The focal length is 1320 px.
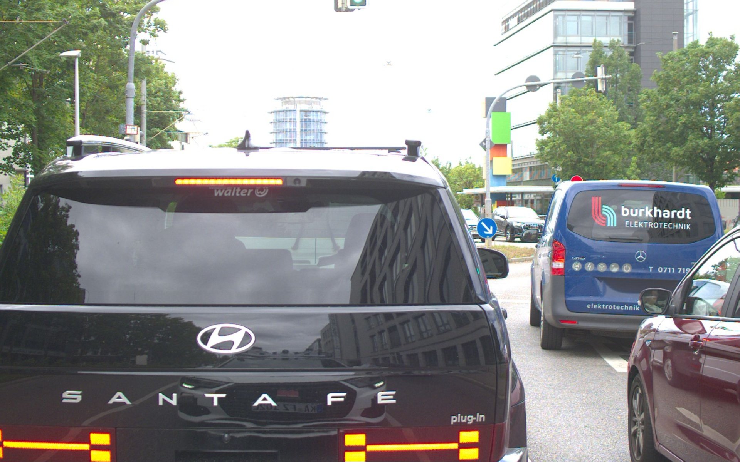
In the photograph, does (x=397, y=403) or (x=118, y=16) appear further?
(x=118, y=16)

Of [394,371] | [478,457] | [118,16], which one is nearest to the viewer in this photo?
[394,371]

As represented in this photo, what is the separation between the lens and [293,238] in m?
3.77

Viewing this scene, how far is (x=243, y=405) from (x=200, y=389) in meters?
0.13

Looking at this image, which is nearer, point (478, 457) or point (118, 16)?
point (478, 457)

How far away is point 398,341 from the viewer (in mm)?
3781

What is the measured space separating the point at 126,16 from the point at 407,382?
4515 centimetres

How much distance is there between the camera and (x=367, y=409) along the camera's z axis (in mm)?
3770

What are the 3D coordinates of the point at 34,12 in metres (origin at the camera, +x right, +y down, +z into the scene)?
(-10.32, -6.58, 40.95)

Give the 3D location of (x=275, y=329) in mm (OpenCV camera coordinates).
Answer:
(-264, 294, 3795)

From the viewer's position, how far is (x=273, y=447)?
376cm

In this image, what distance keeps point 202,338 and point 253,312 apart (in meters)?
0.16

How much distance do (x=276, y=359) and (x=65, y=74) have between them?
4638 cm

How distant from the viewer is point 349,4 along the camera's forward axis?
88.6 ft

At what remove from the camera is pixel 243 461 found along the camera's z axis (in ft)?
12.1

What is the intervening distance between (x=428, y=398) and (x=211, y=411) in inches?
24.5

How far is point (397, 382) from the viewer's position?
3847mm

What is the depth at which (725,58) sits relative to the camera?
64.3 meters

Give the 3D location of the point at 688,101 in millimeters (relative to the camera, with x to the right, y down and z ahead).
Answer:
(15665, -6050, 64398)

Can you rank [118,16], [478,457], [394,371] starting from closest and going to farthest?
[394,371], [478,457], [118,16]

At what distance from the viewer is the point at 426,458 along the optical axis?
3881 millimetres

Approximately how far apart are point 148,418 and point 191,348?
0.23 m
